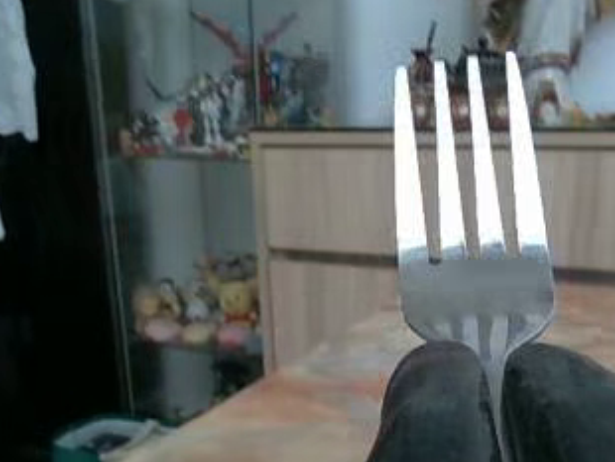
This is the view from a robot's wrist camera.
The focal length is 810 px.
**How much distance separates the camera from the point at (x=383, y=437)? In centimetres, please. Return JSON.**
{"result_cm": 7.6}

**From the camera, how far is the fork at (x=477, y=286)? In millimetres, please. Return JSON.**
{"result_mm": 118}

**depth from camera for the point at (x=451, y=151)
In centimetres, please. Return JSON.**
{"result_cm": 15.5}

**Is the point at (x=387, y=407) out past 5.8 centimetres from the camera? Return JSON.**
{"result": true}

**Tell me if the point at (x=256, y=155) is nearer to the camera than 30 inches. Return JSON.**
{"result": false}

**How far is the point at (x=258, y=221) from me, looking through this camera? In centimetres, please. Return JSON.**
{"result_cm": 120.8}

